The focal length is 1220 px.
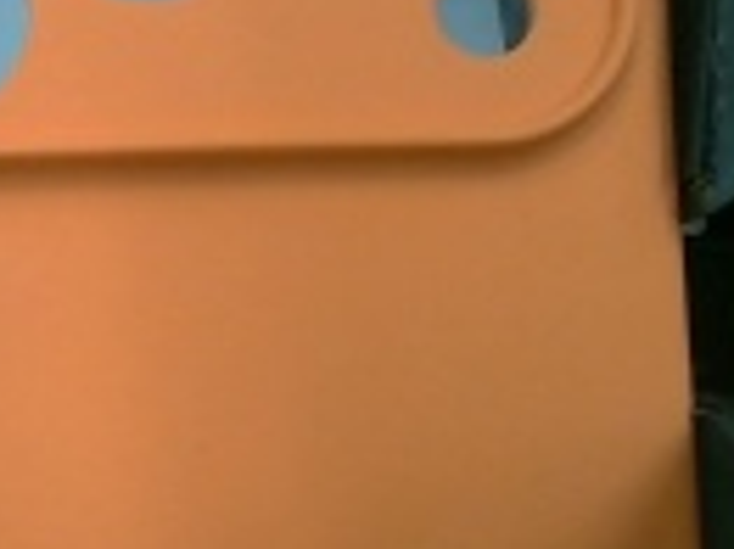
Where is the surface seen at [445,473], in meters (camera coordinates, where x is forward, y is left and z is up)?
(0.098, -0.006, -0.016)

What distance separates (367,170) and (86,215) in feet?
0.07

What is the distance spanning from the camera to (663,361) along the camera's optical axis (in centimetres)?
10.3

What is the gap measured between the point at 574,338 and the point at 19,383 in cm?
4.4

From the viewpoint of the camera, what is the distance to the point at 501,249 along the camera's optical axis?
10.3 cm

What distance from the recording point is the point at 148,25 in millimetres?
100

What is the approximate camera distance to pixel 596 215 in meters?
0.10

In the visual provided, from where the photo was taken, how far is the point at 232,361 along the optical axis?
9.8 cm

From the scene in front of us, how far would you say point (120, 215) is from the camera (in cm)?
9.8

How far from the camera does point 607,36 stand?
106mm

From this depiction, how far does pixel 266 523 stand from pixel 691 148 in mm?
45

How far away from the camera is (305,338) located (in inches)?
3.89

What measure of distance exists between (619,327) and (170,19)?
0.04 m

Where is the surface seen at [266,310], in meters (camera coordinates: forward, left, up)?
(0.099, 0.008, -0.003)

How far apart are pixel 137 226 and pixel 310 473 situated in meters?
0.02

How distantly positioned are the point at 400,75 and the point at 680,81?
0.02 metres

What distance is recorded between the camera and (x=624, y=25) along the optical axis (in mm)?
105

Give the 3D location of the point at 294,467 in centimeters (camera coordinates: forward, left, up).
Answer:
(9.6, 0.6, -1.5)
